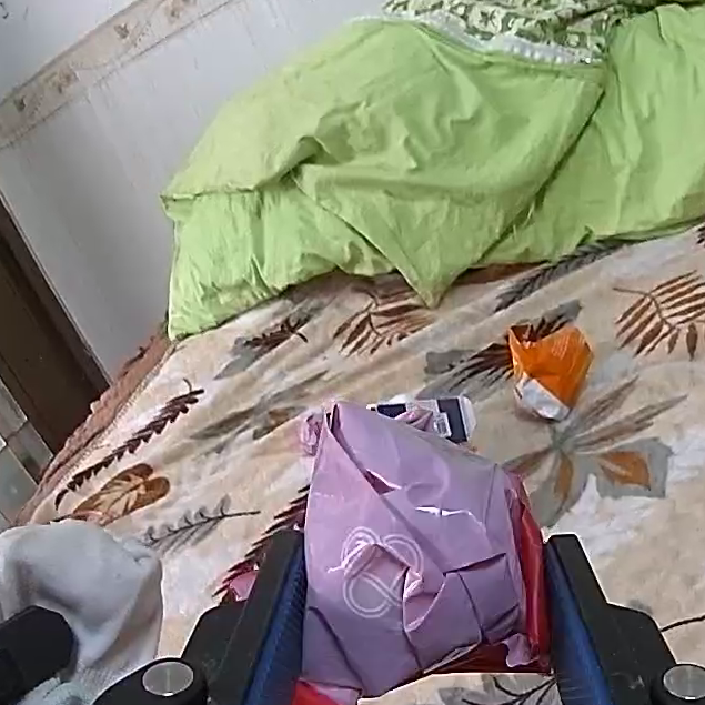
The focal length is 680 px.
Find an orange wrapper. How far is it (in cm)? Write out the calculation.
Location: (553, 366)
Edges: (549, 334), (551, 420)
Apparent size = √((551 - 549)² + (420 - 334)²) = 86 px
Real size ≈ 6.7 cm
Distance from the camera = focal length × real size / apparent size = 680 × 6.7 / 86 = 53.0 cm
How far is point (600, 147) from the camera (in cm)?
76.1
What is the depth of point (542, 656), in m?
0.10
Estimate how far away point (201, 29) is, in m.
1.05
